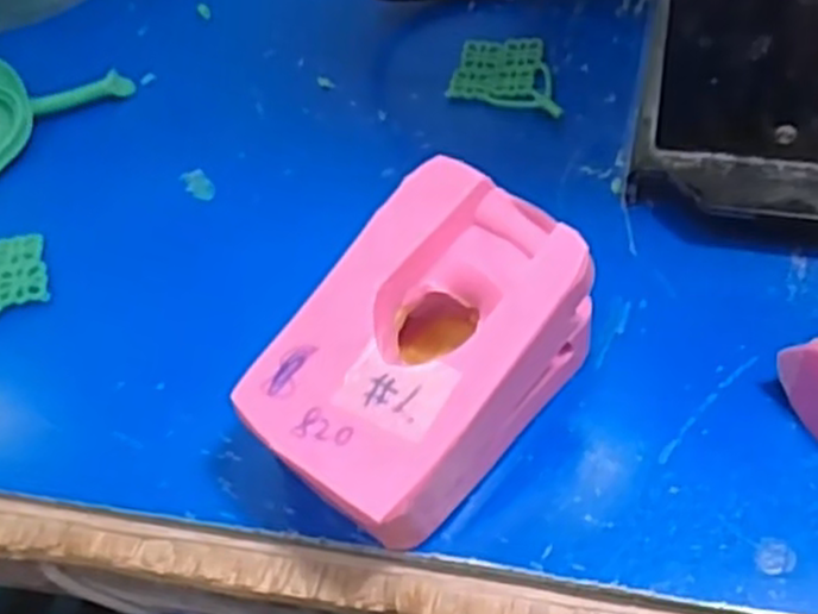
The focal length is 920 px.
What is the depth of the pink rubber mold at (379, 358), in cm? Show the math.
Edges: (545, 213), (307, 484)
Real size ≈ 7.7 cm
Size in the image = sqrt((545 - 307)^2 + (484 - 213)^2) = 361 px
Depth = focal length * real size / size in the image = 920 * 7.7 / 361 = 19.6 cm
